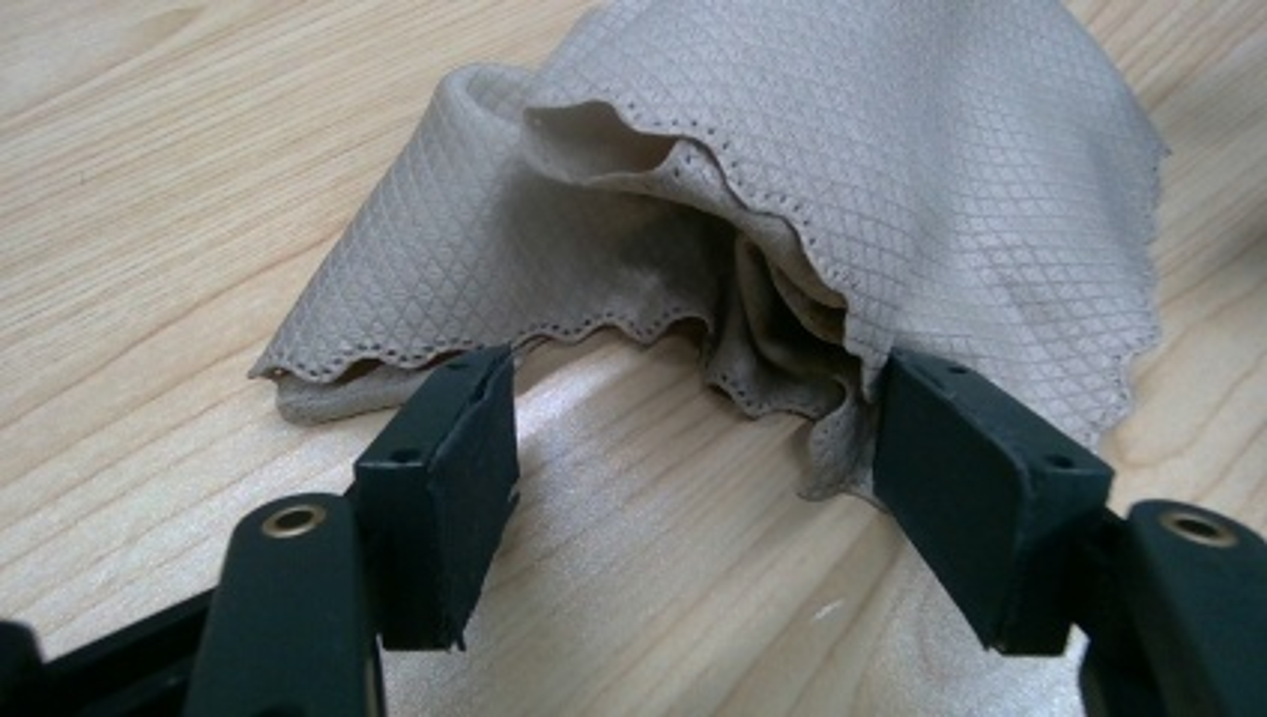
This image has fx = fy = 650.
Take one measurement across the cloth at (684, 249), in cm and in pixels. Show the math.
Actual size ≈ 13.3 cm
Edge pixels: (336, 249), (1145, 249)
Apparent size = 1145 - 336 = 809 px
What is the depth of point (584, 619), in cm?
9.6
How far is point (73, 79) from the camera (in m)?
0.158
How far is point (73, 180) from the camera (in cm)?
14.1
